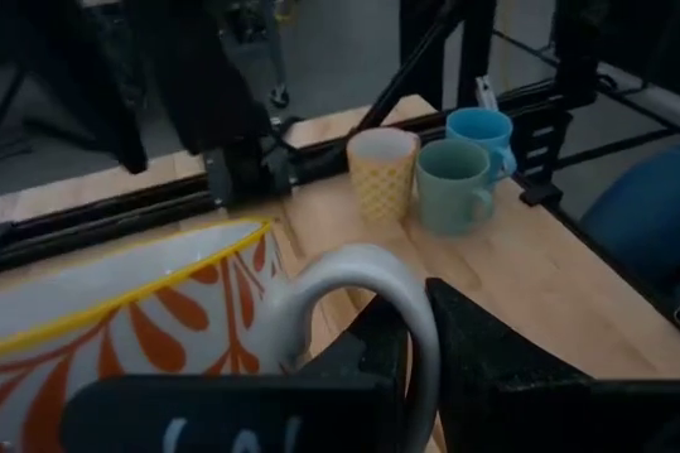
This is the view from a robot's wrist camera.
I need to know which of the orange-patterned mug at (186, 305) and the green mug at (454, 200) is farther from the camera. The green mug, it's more distant.
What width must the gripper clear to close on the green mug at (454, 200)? Around 8.1 cm across.
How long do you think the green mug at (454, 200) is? Roughly 12.2 cm.
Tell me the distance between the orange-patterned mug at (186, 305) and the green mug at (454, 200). About 42.5 cm.
